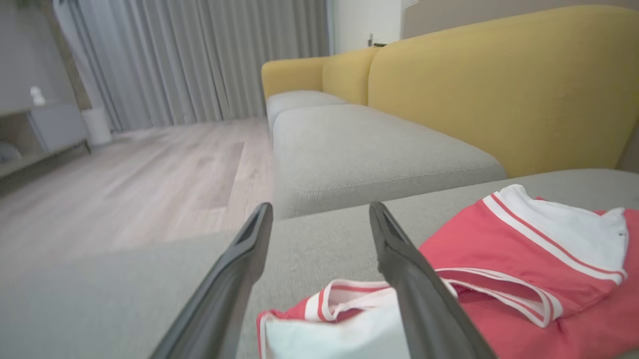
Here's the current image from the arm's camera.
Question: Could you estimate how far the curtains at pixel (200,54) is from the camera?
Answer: The distance from the camera to the curtains at pixel (200,54) is 293.0 cm.

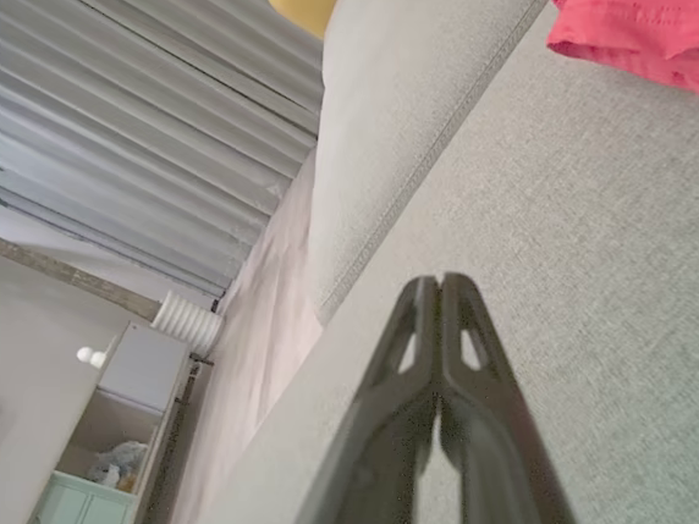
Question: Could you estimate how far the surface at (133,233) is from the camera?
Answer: The distance from the camera to the surface at (133,233) is 409.1 cm.

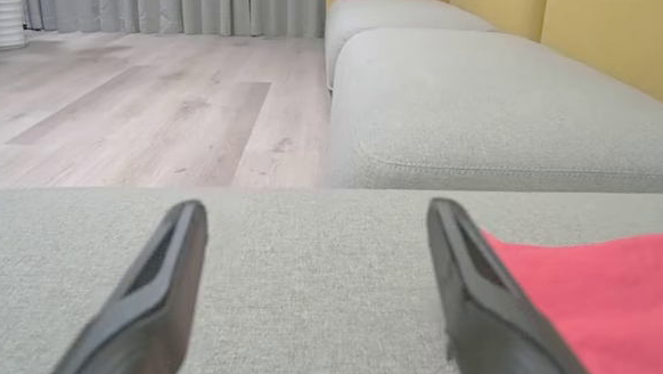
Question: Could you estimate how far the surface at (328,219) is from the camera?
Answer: The distance from the camera to the surface at (328,219) is 42.2 cm.

